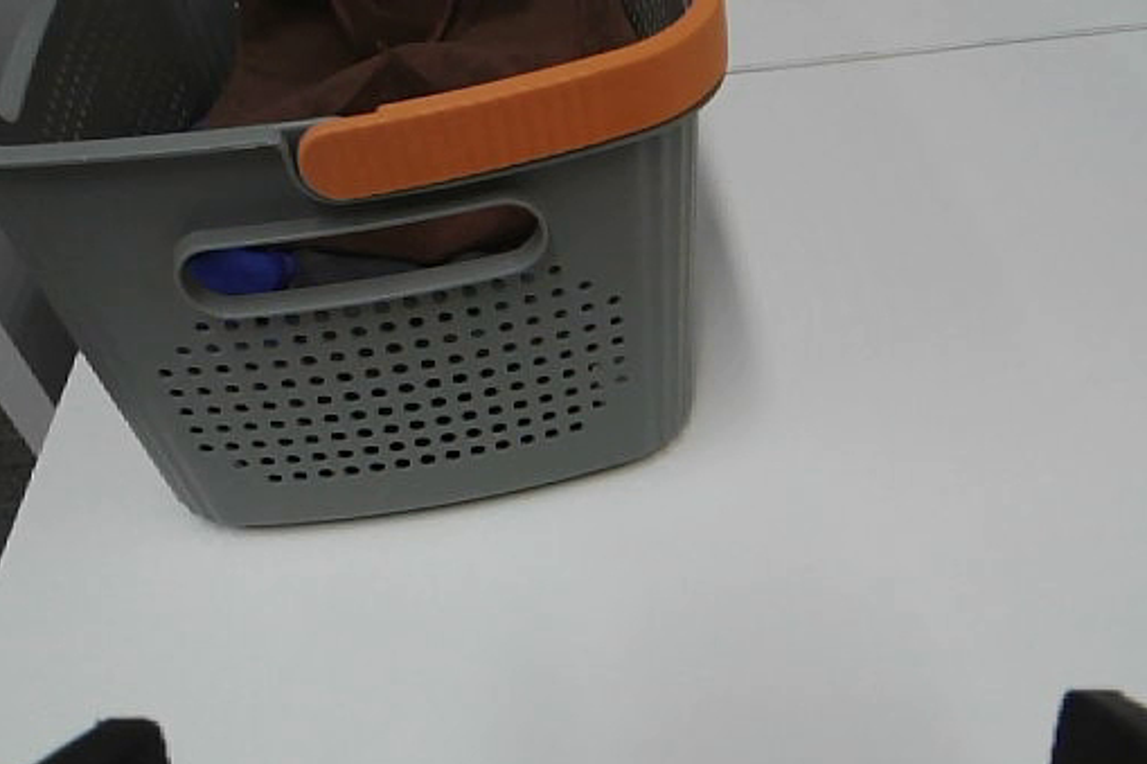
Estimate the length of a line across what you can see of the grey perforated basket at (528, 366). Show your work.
Physical size ≈ 22.5 cm
Edge pixels: (28, 262), (688, 262)
Apparent size = 688 - 28 = 660 px
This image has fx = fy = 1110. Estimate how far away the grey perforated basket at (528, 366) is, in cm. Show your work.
Depth = focal length * physical size / apparent size = 1110 * 22.5 / 660 = 37.8 cm
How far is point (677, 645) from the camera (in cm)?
42.4
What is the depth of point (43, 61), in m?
0.459
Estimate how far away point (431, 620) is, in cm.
44.1
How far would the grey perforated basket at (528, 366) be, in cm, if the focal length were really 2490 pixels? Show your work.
Depth = focal length * physical size / apparent size = 2490 * 22.5 / 660 = 84.9 cm
